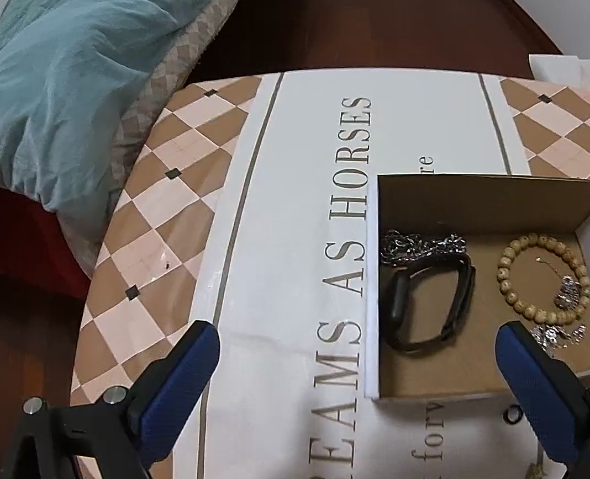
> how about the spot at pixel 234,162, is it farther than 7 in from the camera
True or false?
true
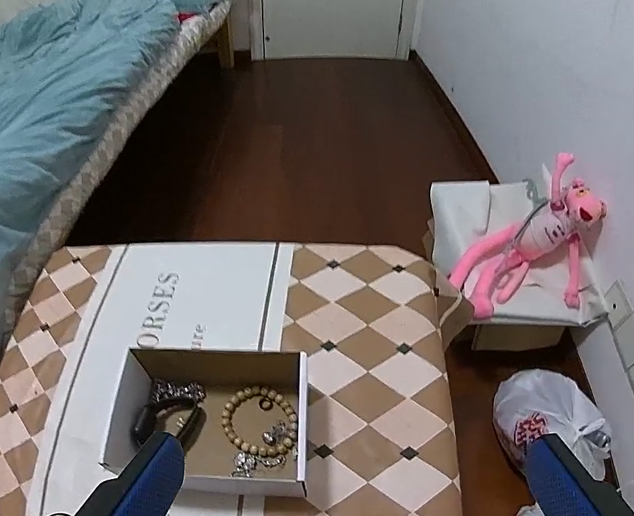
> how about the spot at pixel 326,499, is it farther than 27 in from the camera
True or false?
false
